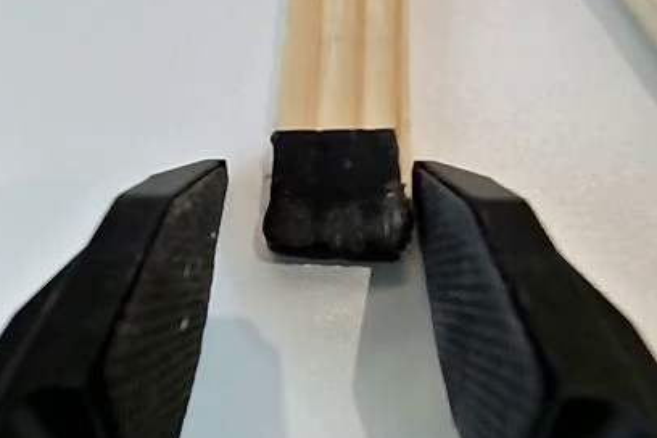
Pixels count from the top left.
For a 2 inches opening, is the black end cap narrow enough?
Yes

